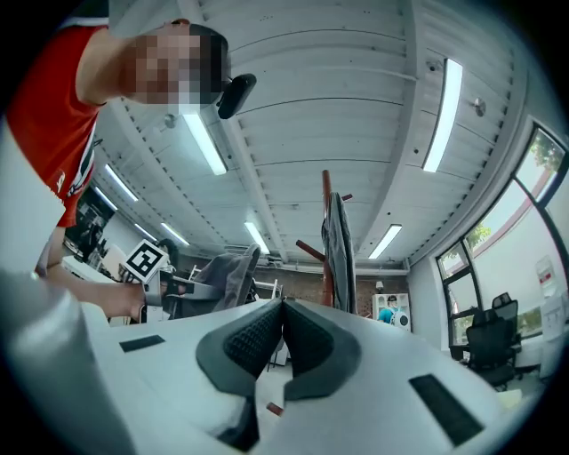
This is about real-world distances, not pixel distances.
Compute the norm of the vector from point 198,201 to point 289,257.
The distance is about 298 cm.
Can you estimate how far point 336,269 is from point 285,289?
~415 cm
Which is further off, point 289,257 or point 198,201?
Point 289,257, it's more distant.
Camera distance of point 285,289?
398 cm from the camera.
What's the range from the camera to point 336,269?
It's 27 cm away.
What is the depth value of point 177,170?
I'd estimate 208 cm.
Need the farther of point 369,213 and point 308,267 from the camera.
Point 308,267 is farther.
